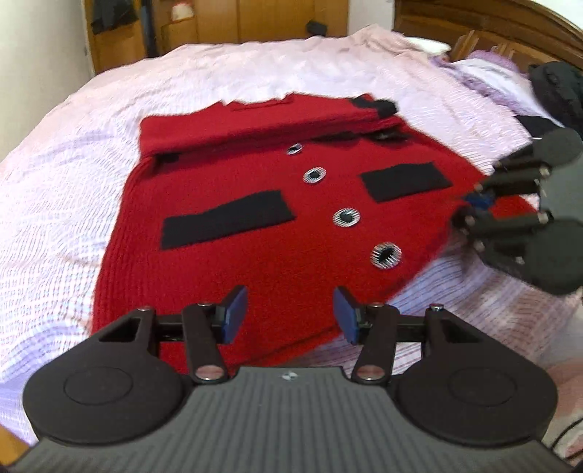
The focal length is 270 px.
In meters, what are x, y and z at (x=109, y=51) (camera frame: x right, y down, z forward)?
(-2.078, -2.031, 1.990)

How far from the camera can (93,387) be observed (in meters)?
0.04

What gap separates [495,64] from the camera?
32.06 inches

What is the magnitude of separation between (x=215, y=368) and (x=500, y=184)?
216 mm

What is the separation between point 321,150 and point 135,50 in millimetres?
3043

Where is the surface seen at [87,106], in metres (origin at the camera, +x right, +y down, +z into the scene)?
(-0.610, -0.371, 0.565)

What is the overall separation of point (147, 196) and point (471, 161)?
1.395ft

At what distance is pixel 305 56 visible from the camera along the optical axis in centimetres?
82.0

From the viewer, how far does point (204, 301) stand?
0.18m

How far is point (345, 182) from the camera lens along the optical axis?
0.917ft

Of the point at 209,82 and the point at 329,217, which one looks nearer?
the point at 329,217

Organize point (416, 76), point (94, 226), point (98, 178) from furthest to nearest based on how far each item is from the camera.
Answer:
point (416, 76), point (98, 178), point (94, 226)

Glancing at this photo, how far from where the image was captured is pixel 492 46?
864 millimetres

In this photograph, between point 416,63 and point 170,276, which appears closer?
point 170,276

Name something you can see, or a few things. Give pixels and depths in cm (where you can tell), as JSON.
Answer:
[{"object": "headboard", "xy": [491, 26]}, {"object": "bed", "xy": [73, 203], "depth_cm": 26.2}, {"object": "red cardigan", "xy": [276, 226], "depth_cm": 23.4}]

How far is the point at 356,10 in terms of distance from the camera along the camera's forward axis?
78.61 inches

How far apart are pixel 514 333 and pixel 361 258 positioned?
15.8 cm

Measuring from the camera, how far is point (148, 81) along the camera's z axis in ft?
2.20
